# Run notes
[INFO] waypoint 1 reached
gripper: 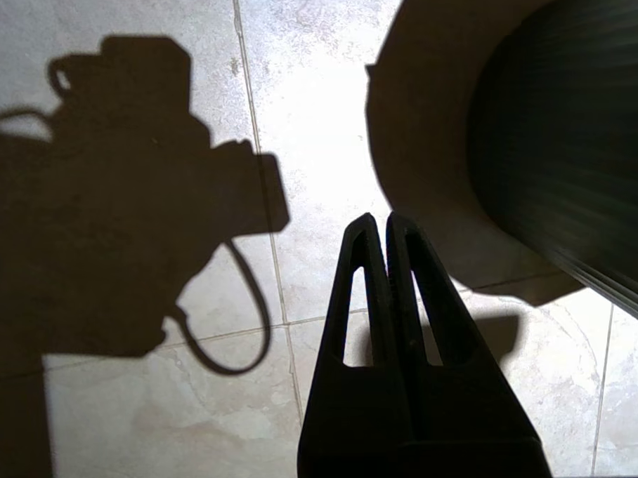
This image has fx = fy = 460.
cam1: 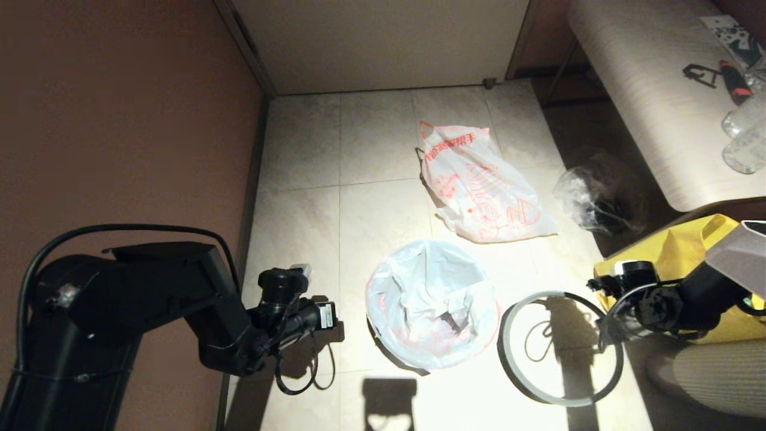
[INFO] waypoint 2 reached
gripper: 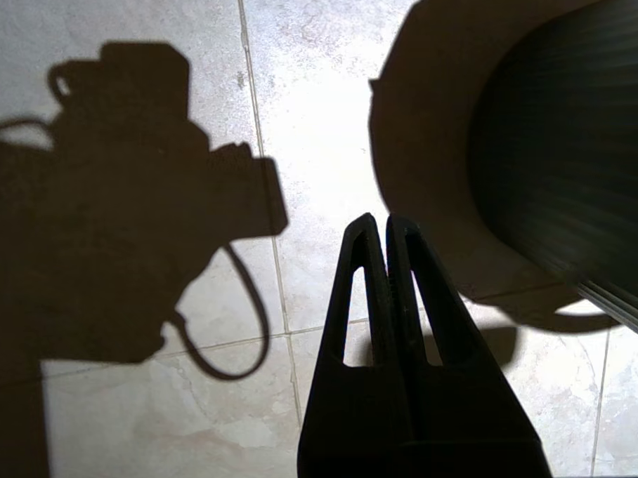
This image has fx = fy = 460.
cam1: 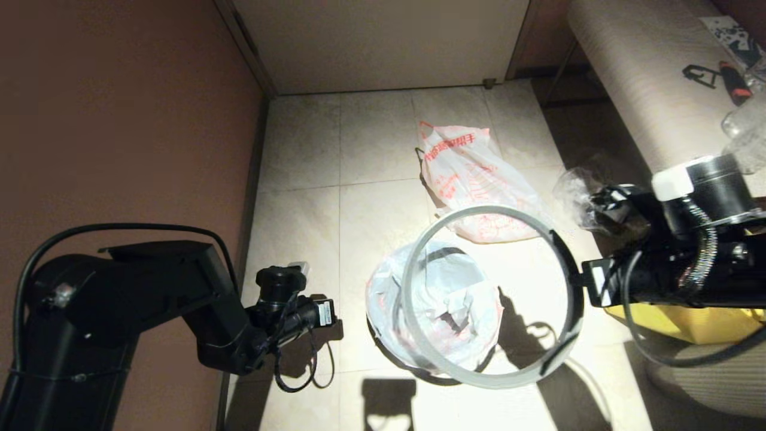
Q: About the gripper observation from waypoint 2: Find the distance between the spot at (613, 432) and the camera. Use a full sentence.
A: The picture puts the spot at (613, 432) at a depth of 45.4 centimeters.
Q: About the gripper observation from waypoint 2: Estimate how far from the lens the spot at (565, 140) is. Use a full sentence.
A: Along the camera's viewing axis, the spot at (565, 140) is 24.1 centimeters out.
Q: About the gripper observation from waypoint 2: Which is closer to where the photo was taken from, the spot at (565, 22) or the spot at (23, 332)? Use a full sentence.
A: Between the spot at (565, 22) and the spot at (23, 332), the lens is nearest to the spot at (565, 22).
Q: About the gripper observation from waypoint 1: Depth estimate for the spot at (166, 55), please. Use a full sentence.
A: Seen from the camera, the spot at (166, 55) lies at a depth of 31.6 centimeters.
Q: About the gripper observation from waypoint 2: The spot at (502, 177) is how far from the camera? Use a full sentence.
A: The camera is separated from the spot at (502, 177) by 30.9 centimeters.
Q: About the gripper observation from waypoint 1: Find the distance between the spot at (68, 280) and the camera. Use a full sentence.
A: Relative to the camera, the spot at (68, 280) sits at a depth of 34.5 centimeters.
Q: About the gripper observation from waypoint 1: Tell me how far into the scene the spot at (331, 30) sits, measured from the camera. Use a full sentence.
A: Seen from the camera, the spot at (331, 30) lies at a depth of 32.5 centimeters.
